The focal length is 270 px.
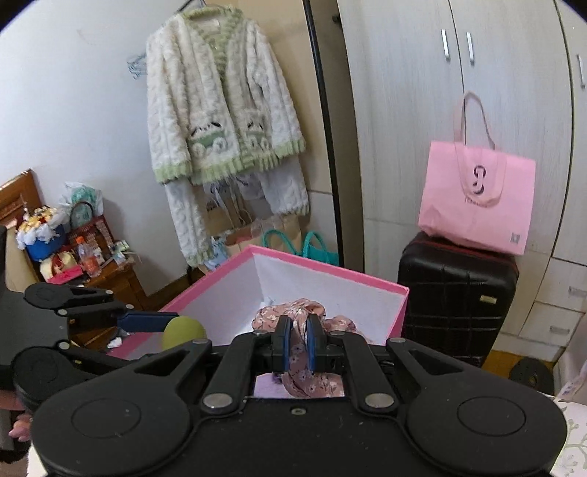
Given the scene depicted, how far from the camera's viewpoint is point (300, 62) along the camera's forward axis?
0.858 metres

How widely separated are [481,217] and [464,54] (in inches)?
18.31

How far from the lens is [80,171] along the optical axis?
37.37 inches

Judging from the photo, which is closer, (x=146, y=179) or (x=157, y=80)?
(x=157, y=80)

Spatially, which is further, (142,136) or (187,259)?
(142,136)

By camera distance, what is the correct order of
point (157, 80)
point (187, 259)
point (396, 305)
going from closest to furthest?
point (396, 305) → point (157, 80) → point (187, 259)

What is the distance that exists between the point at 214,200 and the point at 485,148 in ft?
4.146

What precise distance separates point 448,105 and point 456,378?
0.811 metres

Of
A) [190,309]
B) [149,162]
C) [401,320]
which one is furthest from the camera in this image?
[149,162]

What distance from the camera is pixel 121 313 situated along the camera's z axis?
0.183 m

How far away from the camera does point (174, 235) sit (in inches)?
56.96

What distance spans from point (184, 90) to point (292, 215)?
2.272 ft

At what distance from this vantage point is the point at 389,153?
0.790 m

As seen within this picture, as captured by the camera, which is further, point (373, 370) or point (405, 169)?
point (405, 169)

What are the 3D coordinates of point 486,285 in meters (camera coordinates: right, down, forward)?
(0.488, 0.066, 0.579)

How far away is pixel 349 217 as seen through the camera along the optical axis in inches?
47.51

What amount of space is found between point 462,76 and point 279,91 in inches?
24.70

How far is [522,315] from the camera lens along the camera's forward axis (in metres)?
0.745

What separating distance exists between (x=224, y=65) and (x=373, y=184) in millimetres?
668

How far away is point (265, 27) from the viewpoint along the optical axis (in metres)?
0.830

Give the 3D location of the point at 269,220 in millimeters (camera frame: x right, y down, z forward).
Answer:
(-116, -166, 1130)

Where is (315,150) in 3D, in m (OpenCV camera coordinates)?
(0.076, -0.451, 1.058)

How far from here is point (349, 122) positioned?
1.017 meters
